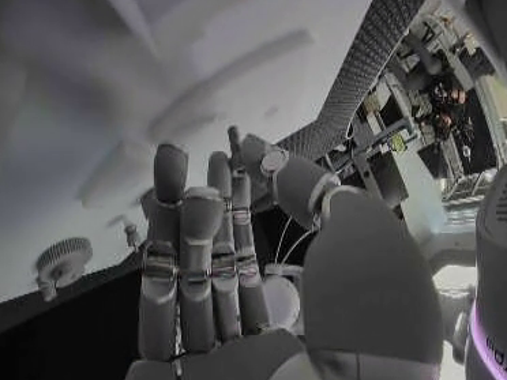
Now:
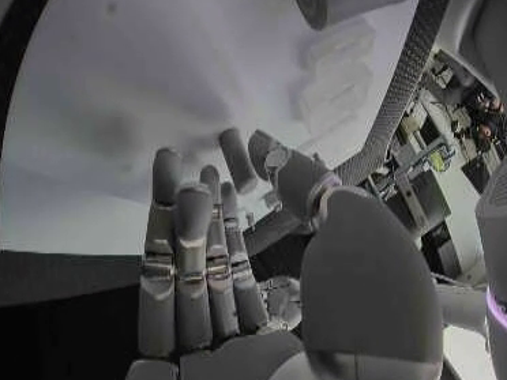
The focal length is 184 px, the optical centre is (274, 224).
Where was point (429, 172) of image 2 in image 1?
[389, 153]
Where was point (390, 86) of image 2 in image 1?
[375, 12]
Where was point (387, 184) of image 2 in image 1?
[344, 163]
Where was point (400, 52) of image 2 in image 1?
out of view
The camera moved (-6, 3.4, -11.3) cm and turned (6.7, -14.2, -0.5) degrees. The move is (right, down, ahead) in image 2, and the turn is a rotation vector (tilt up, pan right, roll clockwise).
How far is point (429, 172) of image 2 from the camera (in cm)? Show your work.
Same point in image 1: (389, 153)
Lens distortion: too large to triangulate
Estimated depth ≈ 102.5 cm
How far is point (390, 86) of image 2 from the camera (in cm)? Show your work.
Same point in image 1: (375, 12)
Lens distortion: too large to triangulate
Estimated depth ≈ 19.7 cm
